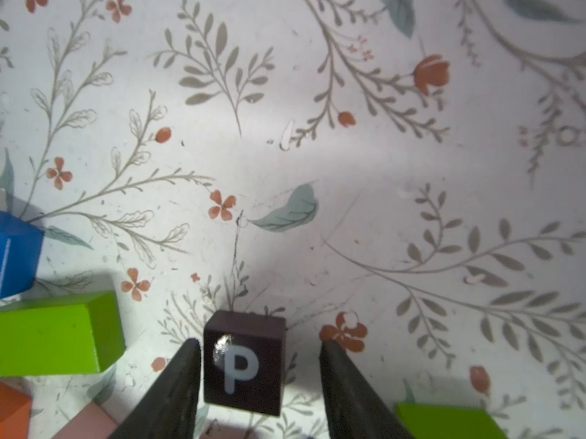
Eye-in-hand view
Is the pale pink block @ (x=84, y=424) lost if only the left half of the frame is kept? Answer: no
If a tag for the gripper must sit beside it facing the pale pink block @ (x=84, y=424), should it go on the gripper's right or left side? Answer: left
